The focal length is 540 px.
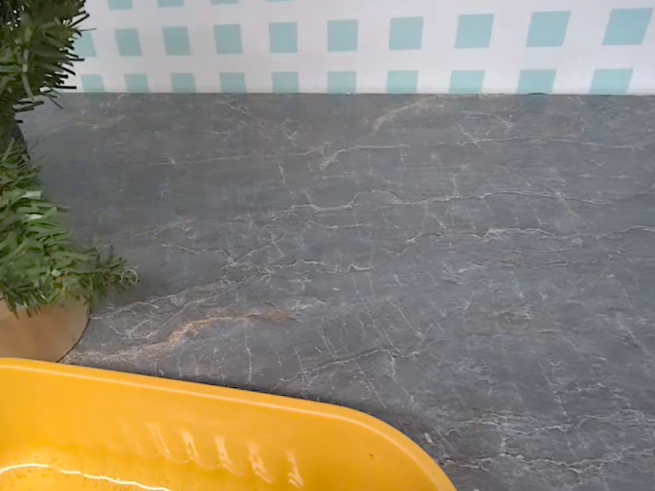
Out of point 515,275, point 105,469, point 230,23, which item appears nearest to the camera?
point 105,469

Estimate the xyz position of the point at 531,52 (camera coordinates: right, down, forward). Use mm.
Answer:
(182, -171, 561)

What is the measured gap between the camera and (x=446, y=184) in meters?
0.44

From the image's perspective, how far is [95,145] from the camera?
0.49 meters

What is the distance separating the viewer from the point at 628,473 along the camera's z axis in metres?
0.28

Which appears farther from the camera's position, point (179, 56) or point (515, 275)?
point (179, 56)

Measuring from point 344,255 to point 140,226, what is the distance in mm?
159

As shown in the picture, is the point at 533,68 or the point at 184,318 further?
the point at 533,68

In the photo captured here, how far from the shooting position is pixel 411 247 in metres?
0.39

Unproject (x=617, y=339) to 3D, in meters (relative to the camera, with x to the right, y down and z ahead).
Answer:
(0.150, 0.047, 0.336)

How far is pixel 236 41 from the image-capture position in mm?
572

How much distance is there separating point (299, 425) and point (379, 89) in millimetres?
438

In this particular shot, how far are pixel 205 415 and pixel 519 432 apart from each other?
0.16 meters

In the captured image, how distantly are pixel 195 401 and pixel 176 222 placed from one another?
209 mm

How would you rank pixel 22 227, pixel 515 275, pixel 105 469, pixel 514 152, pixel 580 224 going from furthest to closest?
pixel 514 152
pixel 580 224
pixel 515 275
pixel 105 469
pixel 22 227

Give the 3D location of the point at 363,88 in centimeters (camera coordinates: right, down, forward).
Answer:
(3.1, -15.7, 59.3)

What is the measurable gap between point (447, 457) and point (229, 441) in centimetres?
10.9

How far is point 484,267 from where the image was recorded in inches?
14.80

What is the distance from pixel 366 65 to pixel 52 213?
0.45 metres

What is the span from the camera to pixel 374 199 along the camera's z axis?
1.397ft

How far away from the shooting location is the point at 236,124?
514 mm

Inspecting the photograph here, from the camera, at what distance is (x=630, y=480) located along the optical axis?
0.911ft

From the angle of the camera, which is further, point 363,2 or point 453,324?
point 363,2
